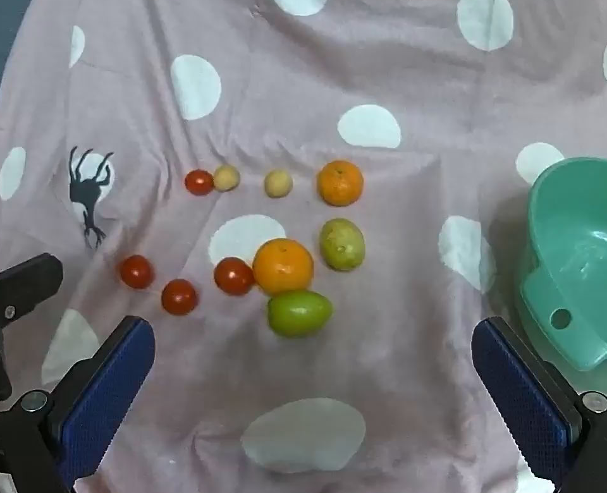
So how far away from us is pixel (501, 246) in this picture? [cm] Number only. 30.9
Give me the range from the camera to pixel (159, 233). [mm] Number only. 356
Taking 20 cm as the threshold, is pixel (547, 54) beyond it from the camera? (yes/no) yes
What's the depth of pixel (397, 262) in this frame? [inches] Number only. 11.9
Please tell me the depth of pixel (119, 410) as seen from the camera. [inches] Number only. 3.2
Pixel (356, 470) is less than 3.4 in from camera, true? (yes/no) no
